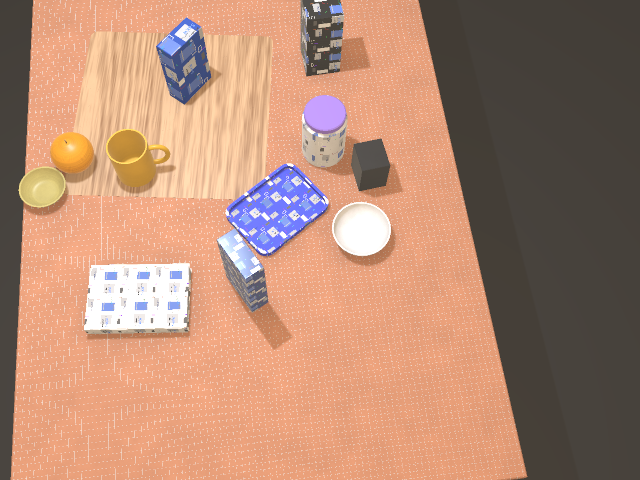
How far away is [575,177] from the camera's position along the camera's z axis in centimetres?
238.5

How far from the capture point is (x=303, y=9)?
141.7 cm

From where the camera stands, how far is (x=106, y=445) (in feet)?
4.054

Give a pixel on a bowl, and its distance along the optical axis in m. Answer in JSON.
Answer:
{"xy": [361, 229], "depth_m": 1.408}

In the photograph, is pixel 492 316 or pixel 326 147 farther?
pixel 492 316

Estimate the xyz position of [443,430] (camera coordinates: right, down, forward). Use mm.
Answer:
(218, 336, 1259)

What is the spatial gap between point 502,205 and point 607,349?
21.67 inches

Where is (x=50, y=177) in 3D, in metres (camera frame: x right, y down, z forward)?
(-0.541, -0.125, 1.432)

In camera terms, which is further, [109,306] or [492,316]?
[492,316]

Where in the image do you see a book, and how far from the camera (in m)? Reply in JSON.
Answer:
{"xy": [138, 299], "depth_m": 1.315}

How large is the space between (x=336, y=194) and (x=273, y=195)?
0.127 meters

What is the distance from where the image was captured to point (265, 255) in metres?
1.381

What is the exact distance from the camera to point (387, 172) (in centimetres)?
140.0

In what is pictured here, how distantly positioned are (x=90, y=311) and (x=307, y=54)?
2.215 feet

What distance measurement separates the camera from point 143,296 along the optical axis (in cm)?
131.7

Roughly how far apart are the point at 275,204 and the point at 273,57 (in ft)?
1.193

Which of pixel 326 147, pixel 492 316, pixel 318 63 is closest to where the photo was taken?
pixel 326 147

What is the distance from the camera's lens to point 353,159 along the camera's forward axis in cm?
143.0

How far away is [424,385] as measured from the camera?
129.1cm
